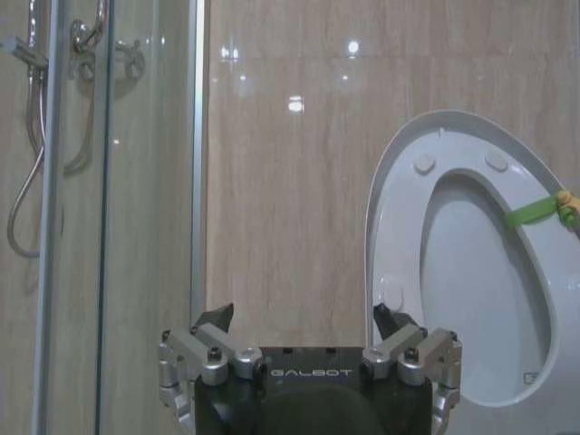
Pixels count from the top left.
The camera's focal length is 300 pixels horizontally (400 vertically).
In this image, which is closer: the surface at (356, 111) or the lid near (480, 272)?
Answer:
The lid near (480, 272)
Who's farther from the camera here, the surface at (245, 142) or the surface at (557, 290)?
Answer:
The surface at (245, 142)
Depth to the surface at (503, 80), please.
Answer:
Roughly 85.4 cm
What's the range from the camera to the surface at (180, 135)?
Answer:
Roughly 78.6 cm
